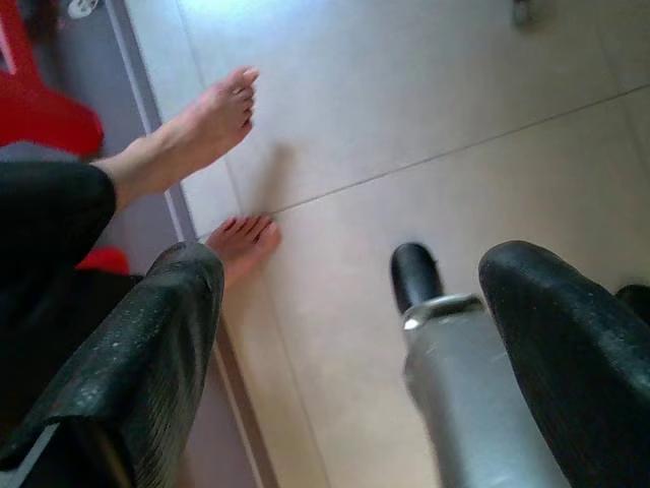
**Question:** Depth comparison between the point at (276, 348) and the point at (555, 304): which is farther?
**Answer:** The point at (276, 348).

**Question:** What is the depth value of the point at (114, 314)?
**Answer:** About 6.7 centimeters.

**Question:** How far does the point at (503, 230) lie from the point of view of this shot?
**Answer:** About 58.6 centimeters.

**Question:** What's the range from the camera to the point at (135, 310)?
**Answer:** About 6.8 centimeters.

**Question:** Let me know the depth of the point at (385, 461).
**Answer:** About 62.4 centimeters.

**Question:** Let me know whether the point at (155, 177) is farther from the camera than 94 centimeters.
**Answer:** No.

